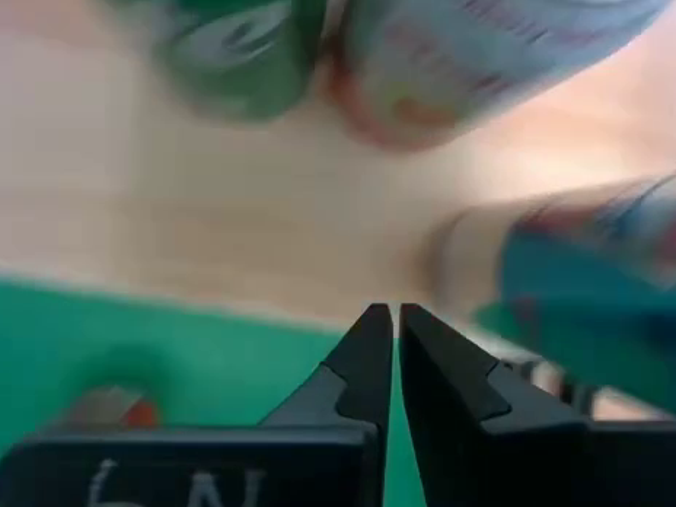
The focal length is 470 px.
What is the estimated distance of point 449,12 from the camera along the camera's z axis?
86 millimetres

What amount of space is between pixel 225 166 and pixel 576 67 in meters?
0.13

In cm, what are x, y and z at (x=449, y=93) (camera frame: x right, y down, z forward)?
(2.7, -3.9, 11.4)

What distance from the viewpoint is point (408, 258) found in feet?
0.65

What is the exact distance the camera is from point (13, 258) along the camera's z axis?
18.0cm

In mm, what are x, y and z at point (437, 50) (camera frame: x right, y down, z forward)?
(21, -42, 97)

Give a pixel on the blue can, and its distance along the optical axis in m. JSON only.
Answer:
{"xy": [653, 280], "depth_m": 0.083}

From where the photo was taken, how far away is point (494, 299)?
14.6cm

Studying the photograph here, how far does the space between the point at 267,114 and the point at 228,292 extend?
0.230 ft

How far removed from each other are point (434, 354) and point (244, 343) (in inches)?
10.89

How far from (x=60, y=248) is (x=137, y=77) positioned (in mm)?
70

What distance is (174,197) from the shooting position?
18.5cm

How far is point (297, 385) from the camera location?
1.128 ft

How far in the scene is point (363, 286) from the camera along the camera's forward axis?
19.6cm

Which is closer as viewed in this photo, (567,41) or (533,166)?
(567,41)

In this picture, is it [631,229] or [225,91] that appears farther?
[225,91]

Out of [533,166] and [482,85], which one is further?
[533,166]

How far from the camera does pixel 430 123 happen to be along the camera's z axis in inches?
5.52
